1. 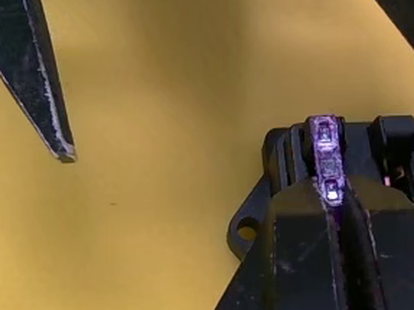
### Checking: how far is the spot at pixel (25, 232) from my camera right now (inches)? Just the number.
5.3

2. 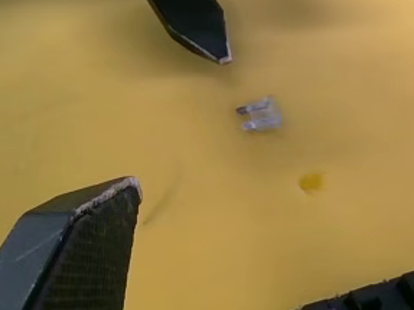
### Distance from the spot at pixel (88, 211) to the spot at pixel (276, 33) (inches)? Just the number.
9.5

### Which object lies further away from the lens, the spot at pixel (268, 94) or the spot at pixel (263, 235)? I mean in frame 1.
spot at pixel (268, 94)

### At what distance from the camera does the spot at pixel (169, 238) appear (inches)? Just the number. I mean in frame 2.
8.5

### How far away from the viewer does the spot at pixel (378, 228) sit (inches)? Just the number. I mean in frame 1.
2.9

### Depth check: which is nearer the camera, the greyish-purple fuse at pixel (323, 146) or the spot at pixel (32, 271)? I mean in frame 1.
greyish-purple fuse at pixel (323, 146)

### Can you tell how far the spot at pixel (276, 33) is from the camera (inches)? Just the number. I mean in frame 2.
12.2

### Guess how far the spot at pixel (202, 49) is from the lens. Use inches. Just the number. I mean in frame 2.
11.1

